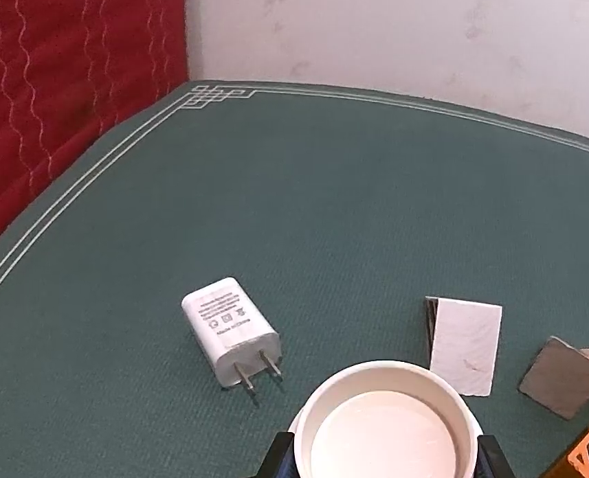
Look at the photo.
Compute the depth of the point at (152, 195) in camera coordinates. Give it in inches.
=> 12.0
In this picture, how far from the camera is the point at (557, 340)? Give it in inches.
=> 5.5
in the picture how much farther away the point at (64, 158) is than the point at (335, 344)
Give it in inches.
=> 6.4
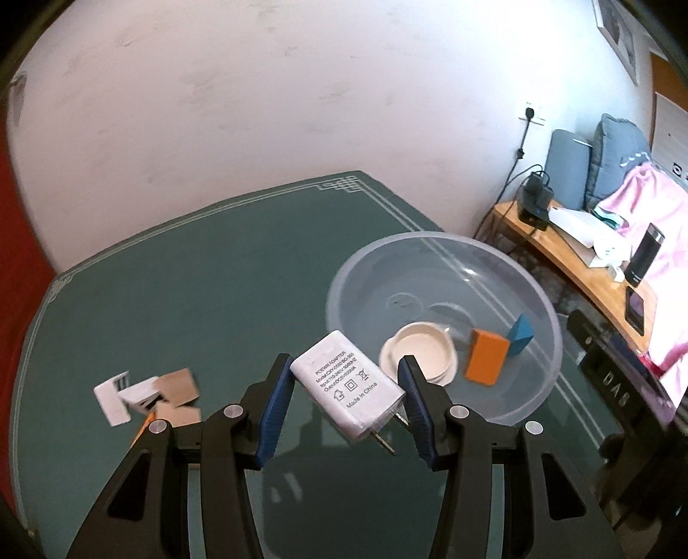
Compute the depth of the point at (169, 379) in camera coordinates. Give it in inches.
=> 7.0
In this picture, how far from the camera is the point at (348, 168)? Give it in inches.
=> 20.5
